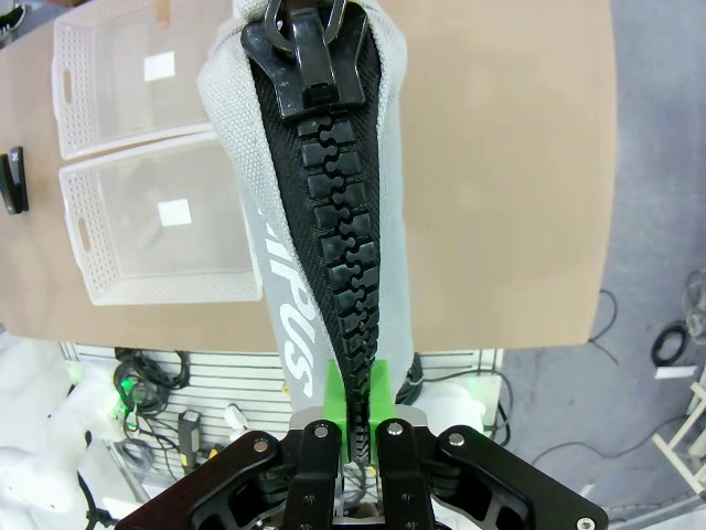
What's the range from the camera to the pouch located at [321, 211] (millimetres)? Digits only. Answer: 93
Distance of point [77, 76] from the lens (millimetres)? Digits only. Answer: 431
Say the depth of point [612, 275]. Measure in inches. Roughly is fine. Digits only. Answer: 55
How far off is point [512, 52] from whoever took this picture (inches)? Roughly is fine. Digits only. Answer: 17
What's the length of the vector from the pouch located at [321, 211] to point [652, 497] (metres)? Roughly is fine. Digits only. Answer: 3.26
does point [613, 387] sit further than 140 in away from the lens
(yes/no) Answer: no
